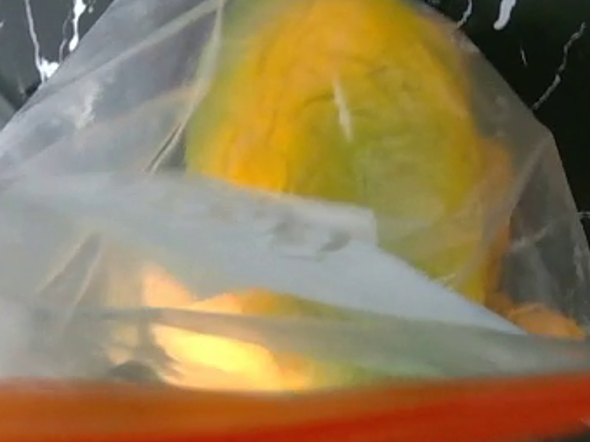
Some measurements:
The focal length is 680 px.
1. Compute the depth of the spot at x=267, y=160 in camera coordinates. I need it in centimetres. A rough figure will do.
15 centimetres
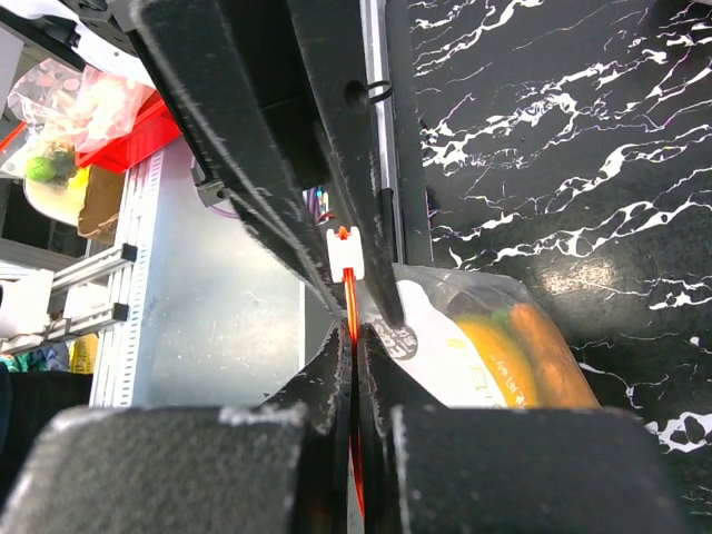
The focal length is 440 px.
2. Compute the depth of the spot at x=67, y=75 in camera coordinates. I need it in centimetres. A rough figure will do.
75 centimetres
